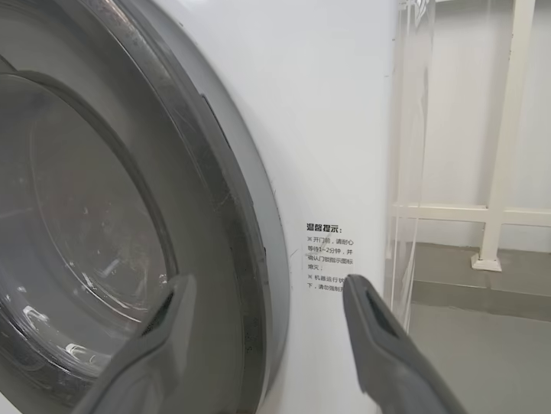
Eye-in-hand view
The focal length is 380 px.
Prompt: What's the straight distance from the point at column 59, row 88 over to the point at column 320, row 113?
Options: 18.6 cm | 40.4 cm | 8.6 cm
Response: 18.6 cm

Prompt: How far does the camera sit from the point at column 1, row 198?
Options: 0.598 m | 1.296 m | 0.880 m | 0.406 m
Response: 0.406 m

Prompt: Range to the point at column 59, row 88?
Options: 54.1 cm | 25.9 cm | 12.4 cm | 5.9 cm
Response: 25.9 cm

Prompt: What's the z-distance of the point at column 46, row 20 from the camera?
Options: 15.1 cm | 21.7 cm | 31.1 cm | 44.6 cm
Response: 21.7 cm

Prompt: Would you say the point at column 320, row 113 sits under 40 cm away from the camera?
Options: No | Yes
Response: Yes

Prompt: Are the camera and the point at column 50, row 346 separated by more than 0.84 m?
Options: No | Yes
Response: No

